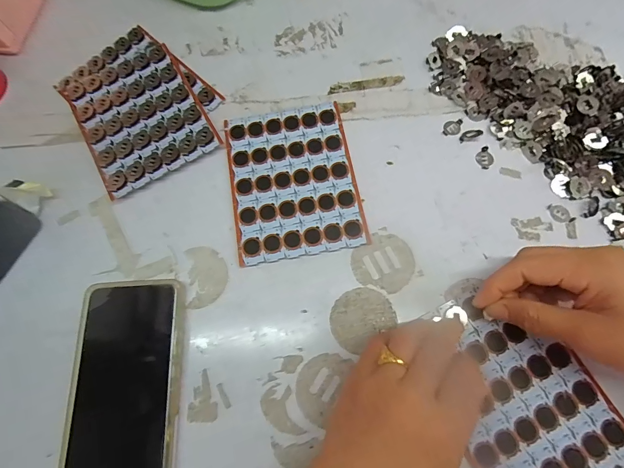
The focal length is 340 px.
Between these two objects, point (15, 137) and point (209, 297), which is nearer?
point (209, 297)

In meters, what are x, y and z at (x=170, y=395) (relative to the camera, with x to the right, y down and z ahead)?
(-0.109, 0.125, 0.259)

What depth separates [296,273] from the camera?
0.961 ft

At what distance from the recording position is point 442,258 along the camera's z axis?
297 millimetres

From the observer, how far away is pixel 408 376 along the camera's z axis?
0.213 meters

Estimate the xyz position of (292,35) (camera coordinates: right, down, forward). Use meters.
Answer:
(-0.022, -0.225, 0.381)

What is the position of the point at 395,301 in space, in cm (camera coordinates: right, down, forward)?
(7.1, 5.8, 28.6)

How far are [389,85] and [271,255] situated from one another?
220 millimetres

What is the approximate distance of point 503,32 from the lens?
36.9 cm

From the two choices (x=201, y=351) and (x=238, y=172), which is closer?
(x=201, y=351)

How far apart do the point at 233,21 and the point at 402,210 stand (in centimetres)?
29.7

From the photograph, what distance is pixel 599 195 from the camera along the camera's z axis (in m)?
0.303

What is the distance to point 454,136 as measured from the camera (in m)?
0.332

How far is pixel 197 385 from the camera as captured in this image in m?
0.270

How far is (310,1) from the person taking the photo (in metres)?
0.397

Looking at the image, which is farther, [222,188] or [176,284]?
[222,188]

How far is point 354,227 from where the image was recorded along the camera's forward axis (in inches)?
11.85

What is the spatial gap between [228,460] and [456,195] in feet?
0.967

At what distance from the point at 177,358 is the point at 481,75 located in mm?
390

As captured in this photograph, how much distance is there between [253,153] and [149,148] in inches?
4.02

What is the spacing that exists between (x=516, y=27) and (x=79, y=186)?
1.606ft
